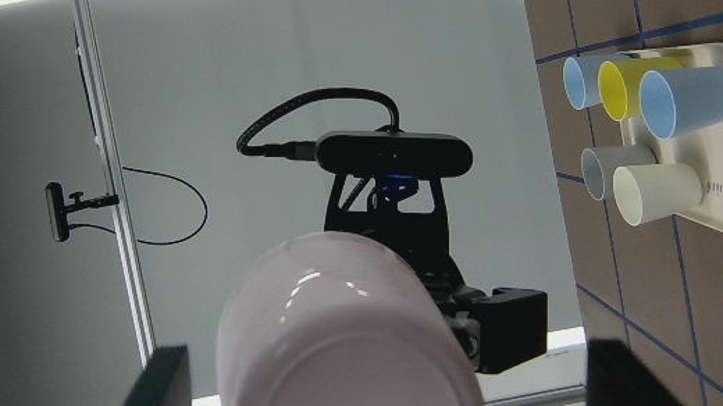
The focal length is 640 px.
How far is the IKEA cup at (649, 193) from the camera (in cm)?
79.4
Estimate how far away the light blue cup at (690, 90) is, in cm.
68.0
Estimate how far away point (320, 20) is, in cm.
234.3
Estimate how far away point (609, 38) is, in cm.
98.1
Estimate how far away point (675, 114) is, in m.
0.671
